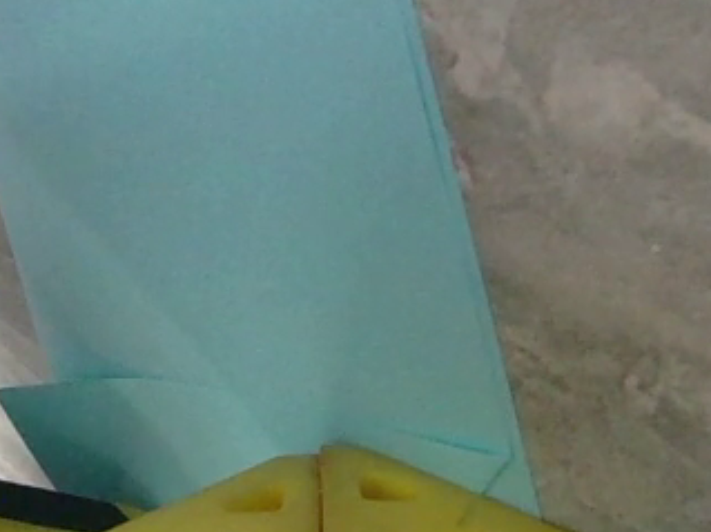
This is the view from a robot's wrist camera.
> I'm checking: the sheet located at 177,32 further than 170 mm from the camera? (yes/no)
no
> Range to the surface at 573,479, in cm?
7.3
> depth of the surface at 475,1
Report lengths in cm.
6.3
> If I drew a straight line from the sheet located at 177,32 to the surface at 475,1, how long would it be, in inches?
1.6
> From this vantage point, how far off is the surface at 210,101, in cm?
9.1
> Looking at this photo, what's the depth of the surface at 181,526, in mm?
76
